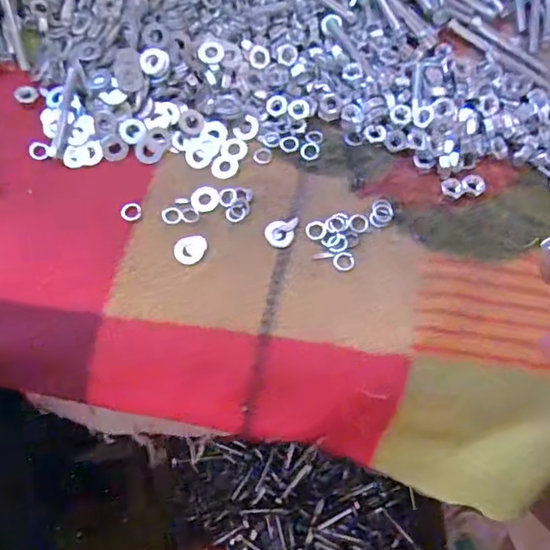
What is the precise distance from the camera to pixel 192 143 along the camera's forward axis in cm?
32.1

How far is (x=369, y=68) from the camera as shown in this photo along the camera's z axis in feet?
1.053

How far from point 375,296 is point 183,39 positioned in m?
0.207

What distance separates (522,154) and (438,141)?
0.176ft

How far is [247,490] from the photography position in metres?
0.556

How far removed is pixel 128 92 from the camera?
319mm

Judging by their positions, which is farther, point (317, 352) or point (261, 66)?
point (261, 66)

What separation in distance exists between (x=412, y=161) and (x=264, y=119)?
0.322ft

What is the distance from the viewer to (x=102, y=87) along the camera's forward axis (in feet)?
1.047

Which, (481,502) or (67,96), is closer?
(481,502)

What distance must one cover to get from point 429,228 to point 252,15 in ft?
0.606

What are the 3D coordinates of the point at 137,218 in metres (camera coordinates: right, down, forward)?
(-0.083, -0.034, 0.302)

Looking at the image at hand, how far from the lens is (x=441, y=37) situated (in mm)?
332

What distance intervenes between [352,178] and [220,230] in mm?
88

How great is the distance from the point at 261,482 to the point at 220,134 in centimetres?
40.4

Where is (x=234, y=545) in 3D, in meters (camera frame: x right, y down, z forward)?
(-0.043, 0.289, 0.533)

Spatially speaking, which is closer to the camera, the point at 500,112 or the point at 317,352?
the point at 317,352

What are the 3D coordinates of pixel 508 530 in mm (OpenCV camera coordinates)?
(305, 333, 652)

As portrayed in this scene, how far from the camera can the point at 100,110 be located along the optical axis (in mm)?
319

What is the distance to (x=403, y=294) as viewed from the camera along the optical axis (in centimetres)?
28.0

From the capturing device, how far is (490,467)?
29.3 centimetres
